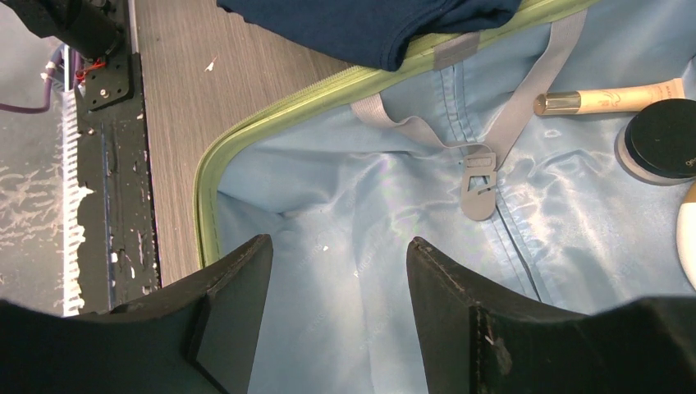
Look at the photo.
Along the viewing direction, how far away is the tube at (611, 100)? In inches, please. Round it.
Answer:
It's roughly 11 in from the lens.
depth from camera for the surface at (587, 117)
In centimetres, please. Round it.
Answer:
Roughly 29 cm from the viewpoint.
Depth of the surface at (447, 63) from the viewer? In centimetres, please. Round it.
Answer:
I'd say 24 cm.
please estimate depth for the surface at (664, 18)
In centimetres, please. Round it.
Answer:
It's about 25 cm away.
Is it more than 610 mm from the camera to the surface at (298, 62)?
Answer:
nope
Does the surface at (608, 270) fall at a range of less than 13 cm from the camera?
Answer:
nope
